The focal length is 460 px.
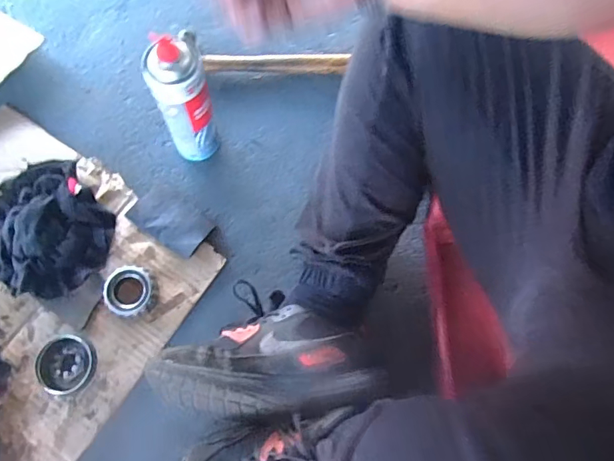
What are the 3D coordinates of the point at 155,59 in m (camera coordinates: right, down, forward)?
(-0.167, -0.187, 0.489)

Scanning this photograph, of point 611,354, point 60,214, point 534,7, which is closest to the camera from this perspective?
point 611,354

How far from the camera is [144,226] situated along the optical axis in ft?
2.064

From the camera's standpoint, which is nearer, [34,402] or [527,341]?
[527,341]

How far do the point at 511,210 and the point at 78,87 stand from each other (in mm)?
637

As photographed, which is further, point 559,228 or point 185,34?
point 185,34

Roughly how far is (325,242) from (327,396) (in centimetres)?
16.8

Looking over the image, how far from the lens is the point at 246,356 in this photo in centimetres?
51.1

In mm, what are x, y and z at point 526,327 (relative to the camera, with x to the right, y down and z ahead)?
(182, 81, 409)

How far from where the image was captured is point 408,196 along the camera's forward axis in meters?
0.533

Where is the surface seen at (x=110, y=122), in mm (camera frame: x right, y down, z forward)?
(-306, -168, 691)

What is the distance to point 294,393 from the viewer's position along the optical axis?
50.6 cm

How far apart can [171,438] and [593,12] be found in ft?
1.975

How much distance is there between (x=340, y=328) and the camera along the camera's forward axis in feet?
1.745

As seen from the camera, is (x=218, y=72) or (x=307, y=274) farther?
(x=218, y=72)

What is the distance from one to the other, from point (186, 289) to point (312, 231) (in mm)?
189

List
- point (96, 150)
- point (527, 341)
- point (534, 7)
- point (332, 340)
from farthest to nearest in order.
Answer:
point (96, 150) > point (332, 340) > point (527, 341) > point (534, 7)

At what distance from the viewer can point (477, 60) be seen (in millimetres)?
444

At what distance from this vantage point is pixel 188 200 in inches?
25.68

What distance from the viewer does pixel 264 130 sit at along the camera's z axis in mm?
694

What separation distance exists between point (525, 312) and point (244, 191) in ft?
1.291

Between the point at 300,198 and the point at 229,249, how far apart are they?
125mm

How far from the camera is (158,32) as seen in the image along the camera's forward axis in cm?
73.9
